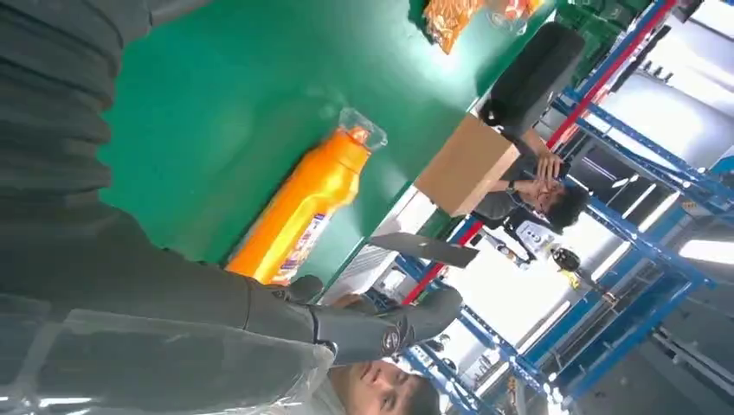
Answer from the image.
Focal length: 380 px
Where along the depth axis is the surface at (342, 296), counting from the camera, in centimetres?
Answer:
roughly 115.4 centimetres
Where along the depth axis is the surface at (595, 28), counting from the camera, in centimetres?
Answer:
roughly 274.4 centimetres
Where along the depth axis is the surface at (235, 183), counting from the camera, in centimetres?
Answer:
roughly 36.2 centimetres
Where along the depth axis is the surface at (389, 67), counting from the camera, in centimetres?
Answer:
roughly 44.7 centimetres
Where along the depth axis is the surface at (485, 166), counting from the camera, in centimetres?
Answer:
roughly 83.8 centimetres
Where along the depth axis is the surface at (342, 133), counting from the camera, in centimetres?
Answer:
roughly 41.4 centimetres
